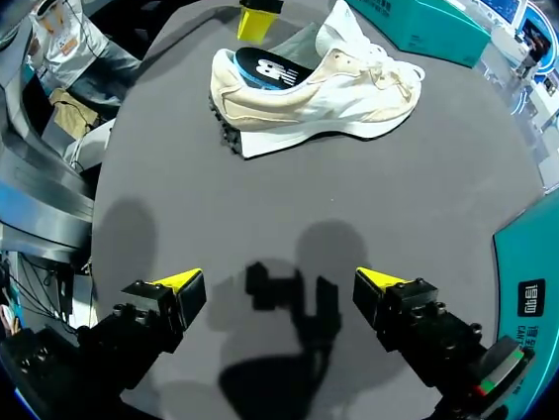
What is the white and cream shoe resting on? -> The shoe is resting on the grey tabletop.
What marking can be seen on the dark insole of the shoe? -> It has a white logo with striped lettering.
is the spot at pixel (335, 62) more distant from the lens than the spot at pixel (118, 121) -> No.
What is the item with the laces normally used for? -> Wearing on a foot
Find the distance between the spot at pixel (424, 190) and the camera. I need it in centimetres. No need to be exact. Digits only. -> 22
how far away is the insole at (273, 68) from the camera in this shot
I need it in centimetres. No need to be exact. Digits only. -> 17
